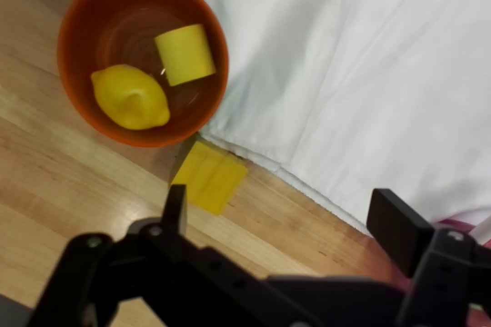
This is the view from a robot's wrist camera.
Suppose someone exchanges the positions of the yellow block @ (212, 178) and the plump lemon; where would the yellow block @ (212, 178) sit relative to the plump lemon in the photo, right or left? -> left
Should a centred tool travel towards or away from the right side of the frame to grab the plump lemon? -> away from
